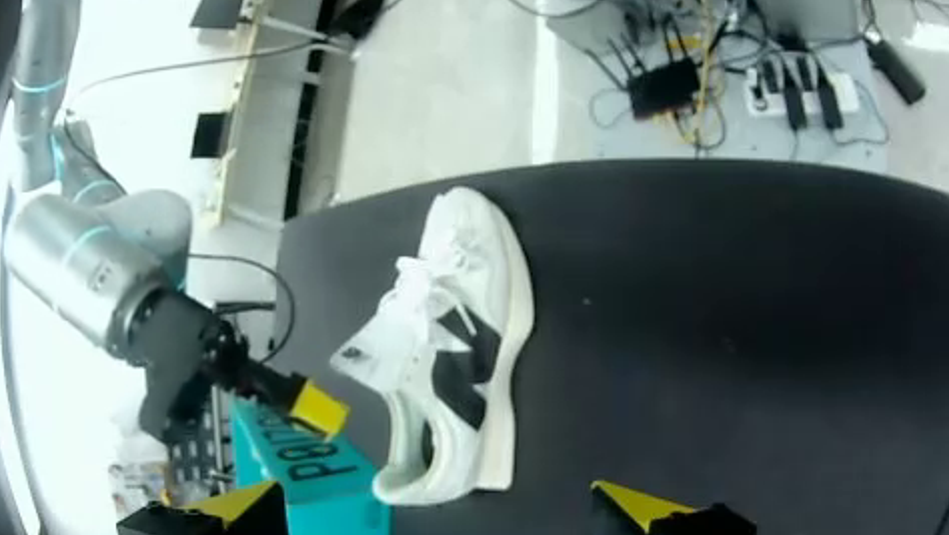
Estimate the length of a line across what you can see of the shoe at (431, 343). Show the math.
True size ≈ 28.3 cm
Endpoints: (410, 504), (453, 188)
Size in the image = √((453 - 410)² + (504 - 188)²) = 319 px
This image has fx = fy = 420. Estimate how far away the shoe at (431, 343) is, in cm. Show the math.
Depth = focal length × true size / size in the image = 420 × 28.3 / 319 = 37.3 cm
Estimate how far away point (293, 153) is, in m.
3.097
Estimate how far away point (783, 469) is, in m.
0.188
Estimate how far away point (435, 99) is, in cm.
174.8
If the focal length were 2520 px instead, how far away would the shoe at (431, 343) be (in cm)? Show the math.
Depth = focal length × true size / size in the image = 2520 × 28.3 / 319 = 223.6 cm
